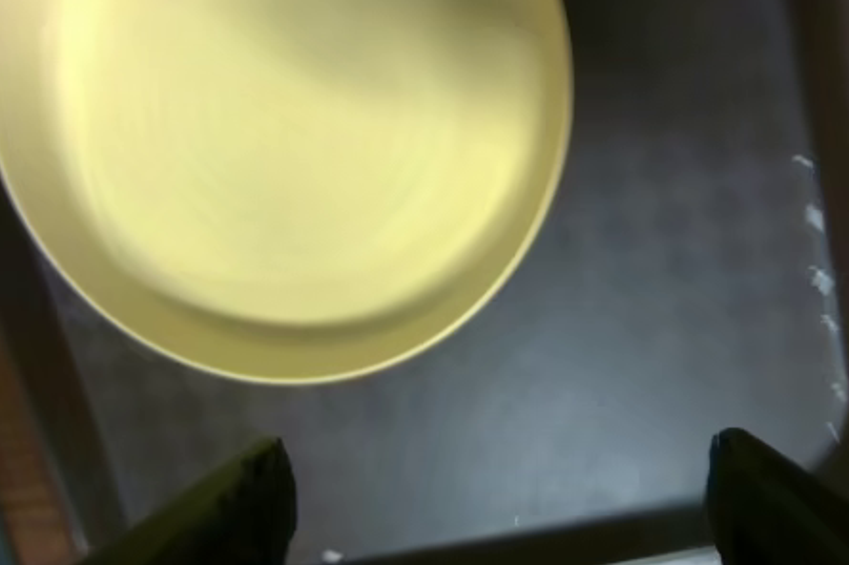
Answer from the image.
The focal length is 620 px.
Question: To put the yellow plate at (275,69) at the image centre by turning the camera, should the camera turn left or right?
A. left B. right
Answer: A

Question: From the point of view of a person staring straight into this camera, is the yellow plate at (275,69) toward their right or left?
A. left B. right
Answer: B

